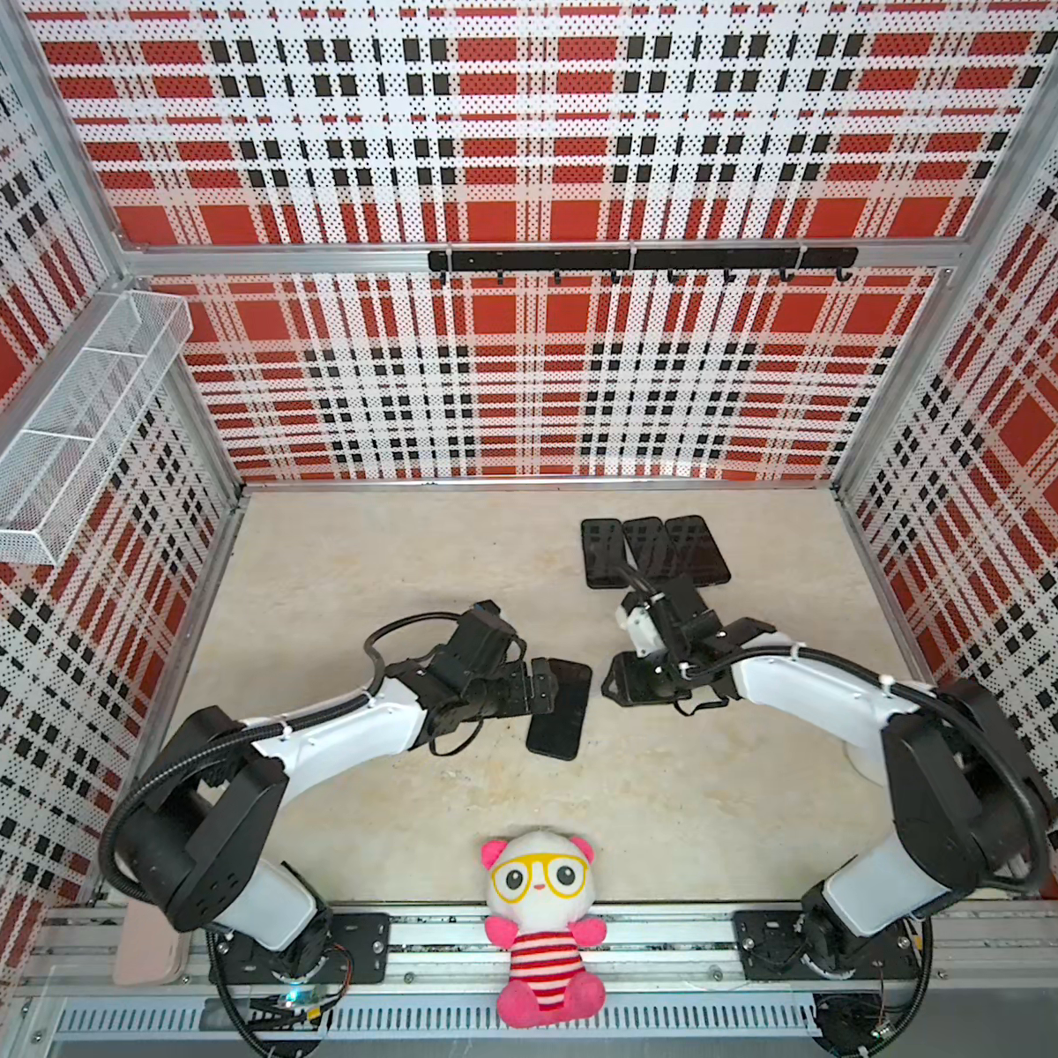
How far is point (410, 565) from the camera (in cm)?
110.9
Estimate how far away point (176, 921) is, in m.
0.427
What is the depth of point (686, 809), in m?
0.857
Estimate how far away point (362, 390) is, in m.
1.120
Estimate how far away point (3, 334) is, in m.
0.725
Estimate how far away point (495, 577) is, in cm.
109.8
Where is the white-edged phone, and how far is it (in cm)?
(693, 541), 114.5 cm
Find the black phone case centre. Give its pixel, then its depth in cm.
(607, 563), 113.2 cm
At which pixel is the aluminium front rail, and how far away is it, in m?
(443, 949), 0.760 m
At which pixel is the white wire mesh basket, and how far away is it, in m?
(28, 509), 0.693 m
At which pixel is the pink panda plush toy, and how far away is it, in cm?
(541, 882), 72.2 cm
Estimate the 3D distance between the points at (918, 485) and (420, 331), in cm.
84.8
